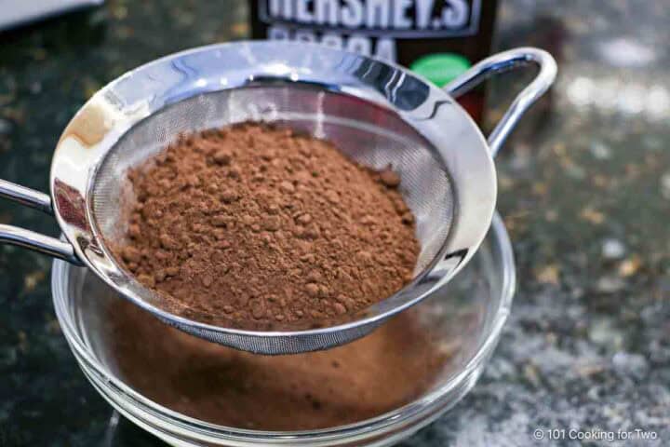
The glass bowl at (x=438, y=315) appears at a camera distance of 51.7 centimetres.
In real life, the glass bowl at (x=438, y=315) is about 15.3 centimetres long.
